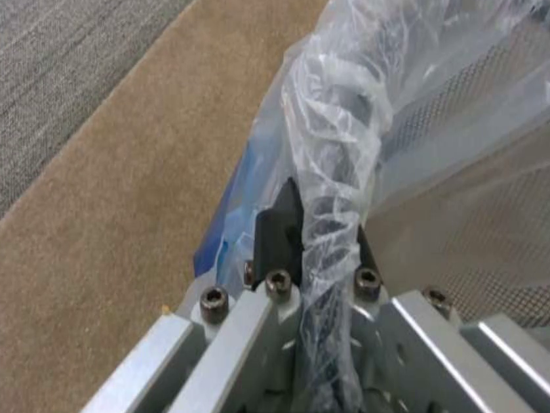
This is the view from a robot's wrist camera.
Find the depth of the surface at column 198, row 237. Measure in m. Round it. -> about 0.43 metres
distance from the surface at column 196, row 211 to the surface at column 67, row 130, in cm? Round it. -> about 21 centimetres
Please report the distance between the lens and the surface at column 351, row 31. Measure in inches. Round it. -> about 5 inches
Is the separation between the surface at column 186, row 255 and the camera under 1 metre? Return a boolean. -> true
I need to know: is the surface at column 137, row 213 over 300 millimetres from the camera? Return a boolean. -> true
